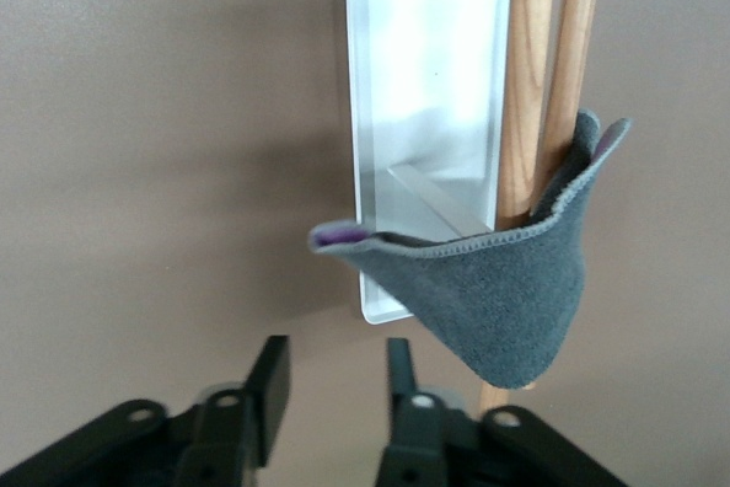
The straight-line distance between the gripper tips and the towel near x=499, y=289 is 3.4 inches.
The straight-line distance between the gripper tips and the rack near x=425, y=86 is 8.0 inches.
